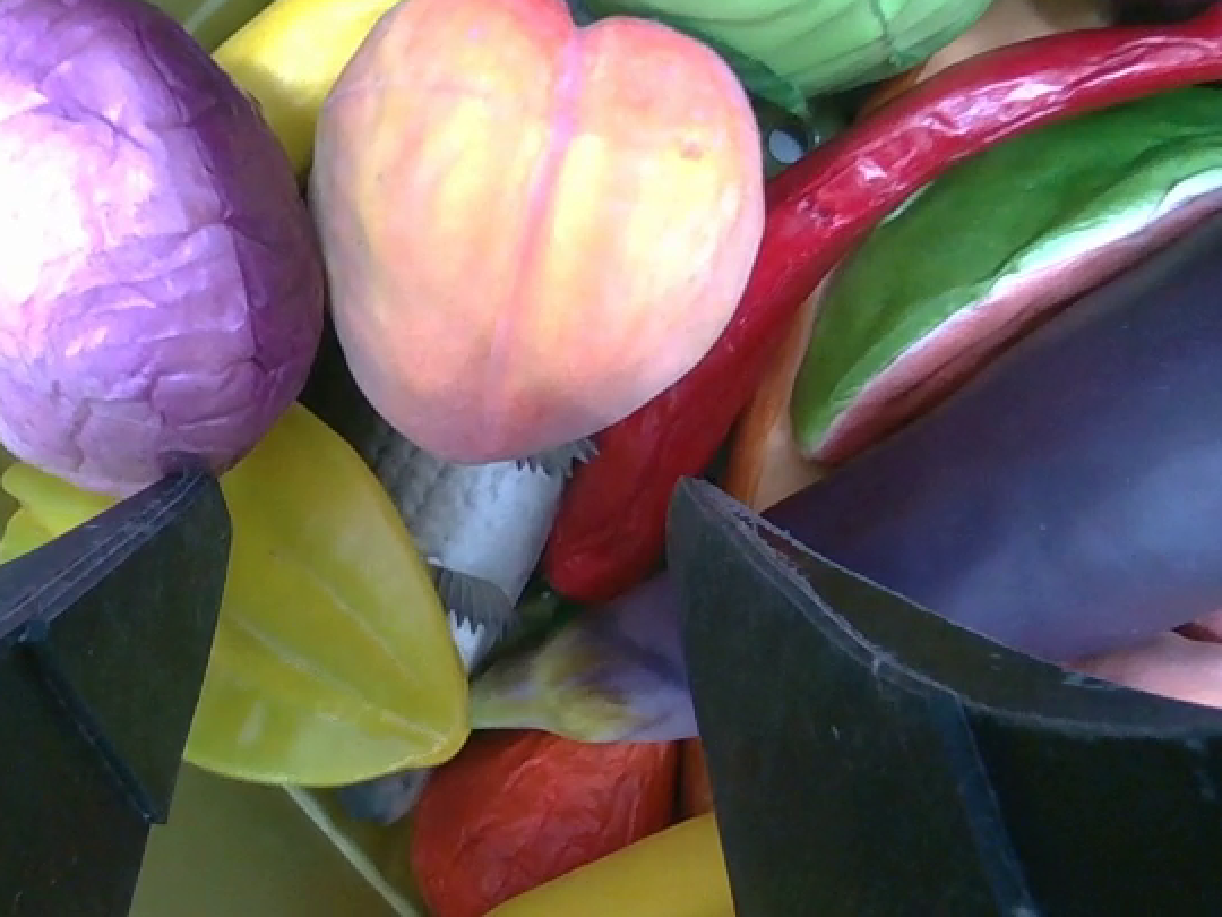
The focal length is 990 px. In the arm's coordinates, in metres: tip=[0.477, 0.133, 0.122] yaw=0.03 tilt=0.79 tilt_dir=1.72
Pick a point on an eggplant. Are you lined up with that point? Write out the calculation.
Eggplant: at (1168, 453)
Where the gripper would land if lowered vertically: (449, 483)
Gap right in the picture ≈ 0.098 m
Gap up in the picture ≈ 0.009 m
Picture right, in the arm's axes = (cos(yaw), sin(yaw)) = (cos(0.03), sin(0.03)) = (1.000, 0.030)
Picture up, in the arm's axes = (-sin(yaw), cos(yaw)) = (-0.030, 1.000)
Move = gap right · picture right + gap up · picture up = 0.098 · (1.000, 0.030) + 0.009 · (-0.030, 1.000) = (0.098, 0.012) m
Target = tip + move = (0.477, 0.133) + (0.098, 0.012) = (0.575, 0.145) m
Distance to move = √(0.098² + 0.012²) = 0.099 m
Lined up (within 0.02 m)? 0.099 ≥ 0.02, so no
